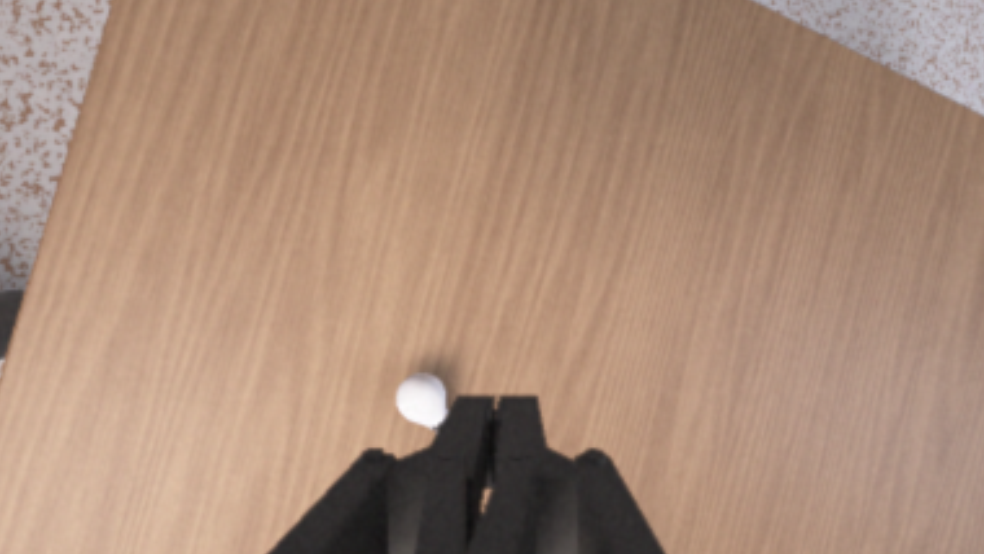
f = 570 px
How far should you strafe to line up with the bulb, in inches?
left: 1.9
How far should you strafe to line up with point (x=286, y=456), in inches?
left: 4.7
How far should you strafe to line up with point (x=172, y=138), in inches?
left: 6.5
